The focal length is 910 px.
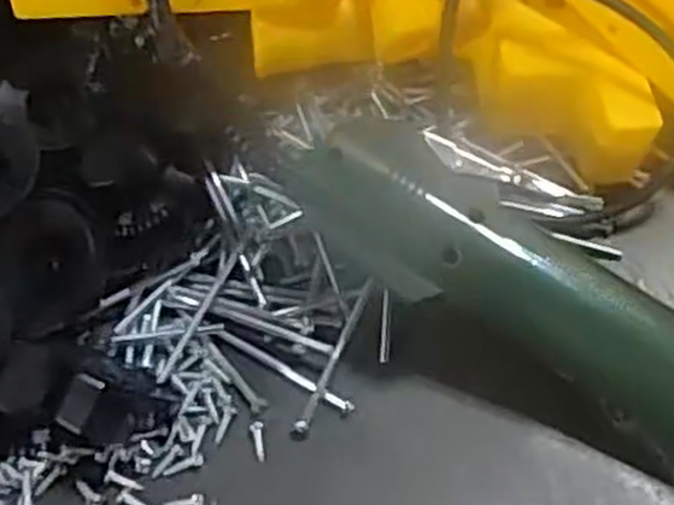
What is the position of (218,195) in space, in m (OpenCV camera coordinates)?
(-0.047, -0.024, 0.382)

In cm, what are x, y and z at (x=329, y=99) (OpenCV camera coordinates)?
(-0.3, -6.7, 39.3)

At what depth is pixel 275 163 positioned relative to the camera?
34.6 centimetres

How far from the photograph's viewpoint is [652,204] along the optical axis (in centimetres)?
37.5

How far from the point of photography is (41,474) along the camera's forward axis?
35.8 centimetres

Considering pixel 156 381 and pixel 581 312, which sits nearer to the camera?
pixel 581 312

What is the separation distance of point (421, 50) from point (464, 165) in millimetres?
60

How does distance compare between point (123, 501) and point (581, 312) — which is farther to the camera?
point (123, 501)

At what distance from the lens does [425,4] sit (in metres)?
0.345

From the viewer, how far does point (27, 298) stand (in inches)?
14.13

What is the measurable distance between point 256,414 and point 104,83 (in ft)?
0.467

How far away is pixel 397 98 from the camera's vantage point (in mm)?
393

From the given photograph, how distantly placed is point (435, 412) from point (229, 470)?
0.256ft

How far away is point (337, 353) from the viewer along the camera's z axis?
357mm

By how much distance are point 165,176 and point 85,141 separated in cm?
3.4

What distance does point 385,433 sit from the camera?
0.346 m

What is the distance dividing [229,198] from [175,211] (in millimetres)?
22

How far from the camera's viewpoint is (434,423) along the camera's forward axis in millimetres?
344

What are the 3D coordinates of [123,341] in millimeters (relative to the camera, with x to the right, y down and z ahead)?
(-82, 34, 377)

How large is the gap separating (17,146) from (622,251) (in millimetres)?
248
